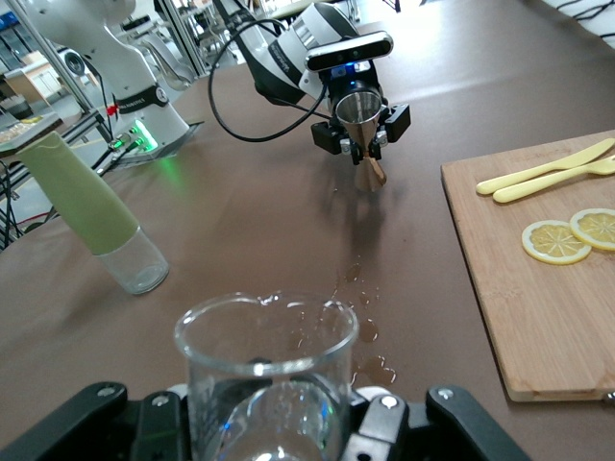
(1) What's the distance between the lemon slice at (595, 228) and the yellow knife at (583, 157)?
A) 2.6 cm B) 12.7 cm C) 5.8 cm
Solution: B
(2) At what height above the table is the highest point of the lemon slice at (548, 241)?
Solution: 2.3 cm
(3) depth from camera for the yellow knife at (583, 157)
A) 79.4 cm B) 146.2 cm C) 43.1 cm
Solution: C
